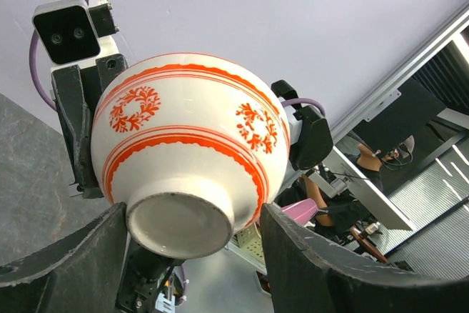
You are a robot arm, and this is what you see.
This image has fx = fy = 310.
how wide the bowl is? Give it in centimetres. Roughly is fine. Spell it out.
Ten centimetres.
